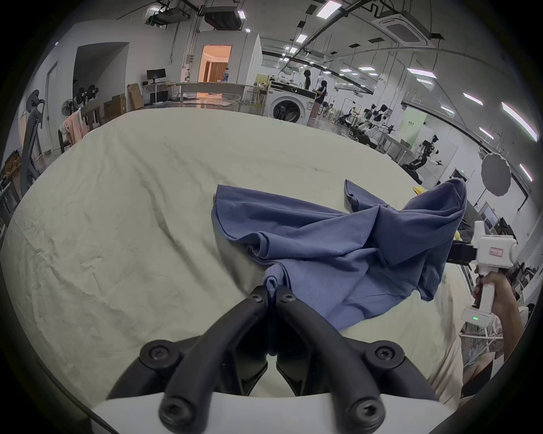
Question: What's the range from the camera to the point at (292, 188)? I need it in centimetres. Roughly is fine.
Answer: 32 centimetres

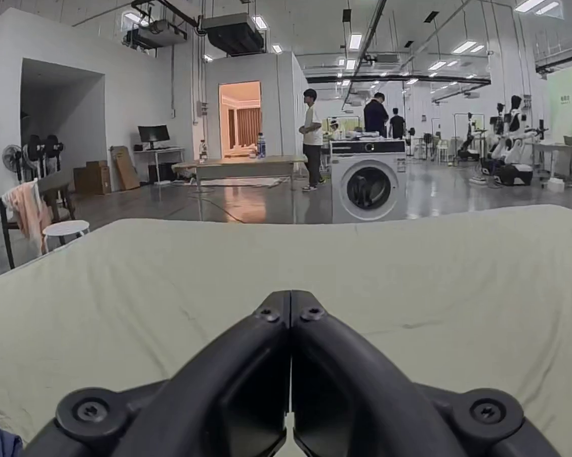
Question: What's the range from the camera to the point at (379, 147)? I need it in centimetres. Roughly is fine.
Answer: 201 centimetres

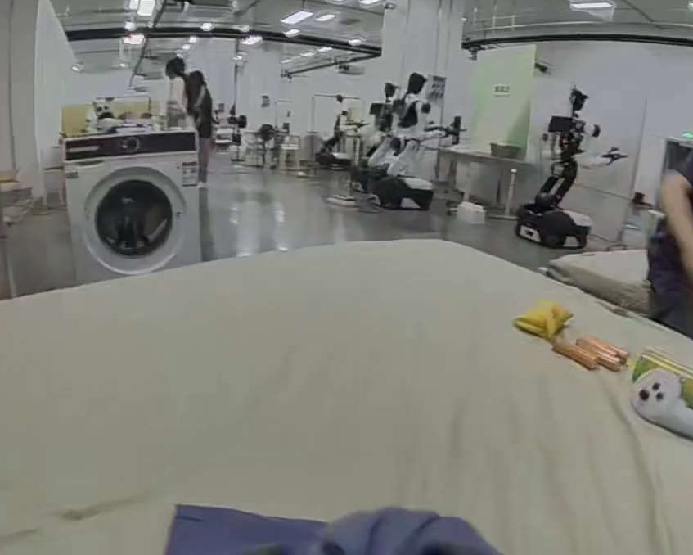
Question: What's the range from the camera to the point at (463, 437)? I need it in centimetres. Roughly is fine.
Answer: 44 centimetres

